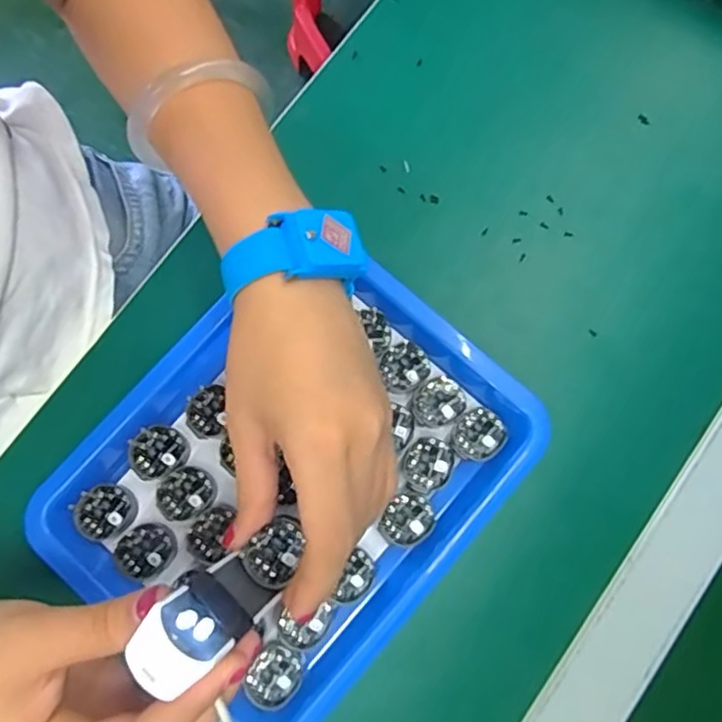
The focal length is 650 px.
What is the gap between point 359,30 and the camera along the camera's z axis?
1.270 ft

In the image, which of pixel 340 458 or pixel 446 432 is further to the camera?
pixel 446 432

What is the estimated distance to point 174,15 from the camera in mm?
282

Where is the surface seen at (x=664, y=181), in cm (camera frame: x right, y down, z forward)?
(17.5, -10.3, 37.2)

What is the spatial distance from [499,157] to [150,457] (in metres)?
0.255

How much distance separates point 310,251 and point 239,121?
0.077m

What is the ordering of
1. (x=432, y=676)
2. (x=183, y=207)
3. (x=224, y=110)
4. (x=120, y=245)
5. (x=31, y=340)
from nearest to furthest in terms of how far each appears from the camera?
1. (x=224, y=110)
2. (x=432, y=676)
3. (x=31, y=340)
4. (x=120, y=245)
5. (x=183, y=207)

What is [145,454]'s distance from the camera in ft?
1.098

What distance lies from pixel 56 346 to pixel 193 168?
153 millimetres

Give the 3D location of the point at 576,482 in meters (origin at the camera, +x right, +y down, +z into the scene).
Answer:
(0.114, 0.064, 0.343)

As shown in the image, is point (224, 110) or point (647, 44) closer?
point (224, 110)

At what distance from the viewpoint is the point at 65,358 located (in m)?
0.372

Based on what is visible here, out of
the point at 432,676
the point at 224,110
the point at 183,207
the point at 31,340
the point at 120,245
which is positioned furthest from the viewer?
the point at 183,207

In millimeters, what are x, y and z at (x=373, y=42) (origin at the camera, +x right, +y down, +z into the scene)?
(7, -190, 386)

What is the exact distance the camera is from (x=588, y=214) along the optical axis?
37.1 cm

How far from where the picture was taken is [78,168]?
40.8 cm

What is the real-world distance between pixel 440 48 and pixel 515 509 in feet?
0.888

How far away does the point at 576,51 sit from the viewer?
38.3 centimetres

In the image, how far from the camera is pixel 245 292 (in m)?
0.263

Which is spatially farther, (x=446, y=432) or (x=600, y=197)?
(x=600, y=197)

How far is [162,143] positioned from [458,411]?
0.641 feet

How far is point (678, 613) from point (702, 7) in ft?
1.153

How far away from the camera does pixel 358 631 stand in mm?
322
